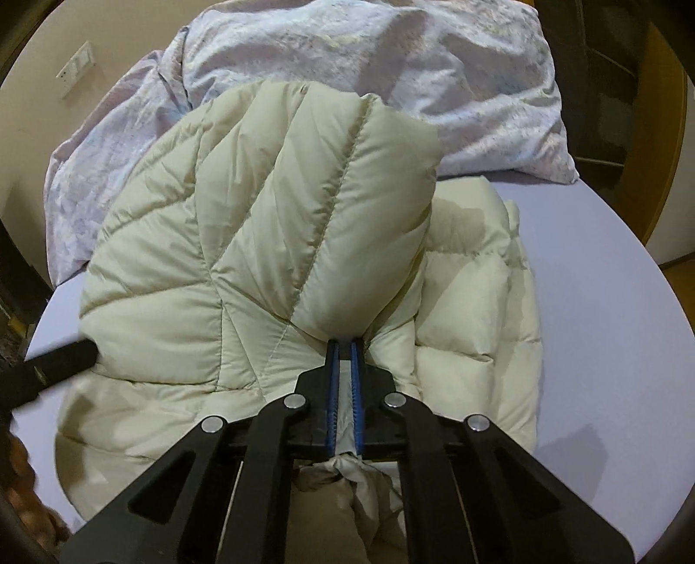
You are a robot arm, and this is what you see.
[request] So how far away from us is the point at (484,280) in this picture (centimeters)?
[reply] 10.4 cm.
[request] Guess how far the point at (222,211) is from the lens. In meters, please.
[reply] 0.103 m.
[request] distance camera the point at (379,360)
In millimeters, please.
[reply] 103 mm.
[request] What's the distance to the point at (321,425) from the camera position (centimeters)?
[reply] 6.6 cm.
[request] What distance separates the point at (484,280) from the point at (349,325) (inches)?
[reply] 2.4 in.
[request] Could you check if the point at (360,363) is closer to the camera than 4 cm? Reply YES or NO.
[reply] NO.
